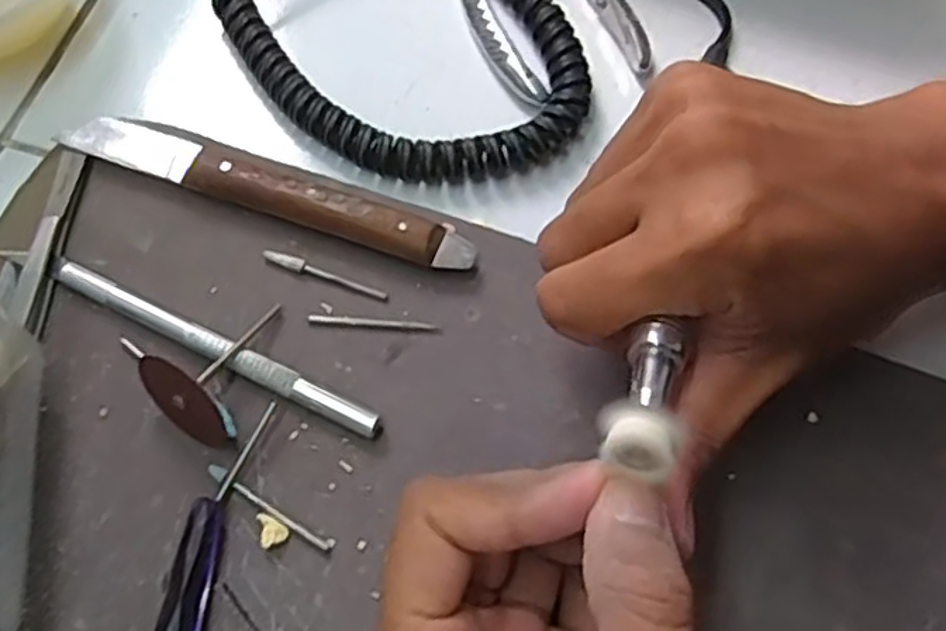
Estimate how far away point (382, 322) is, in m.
0.263
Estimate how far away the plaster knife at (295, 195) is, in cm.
28.5
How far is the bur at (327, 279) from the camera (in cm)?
27.3
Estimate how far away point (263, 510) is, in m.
0.236
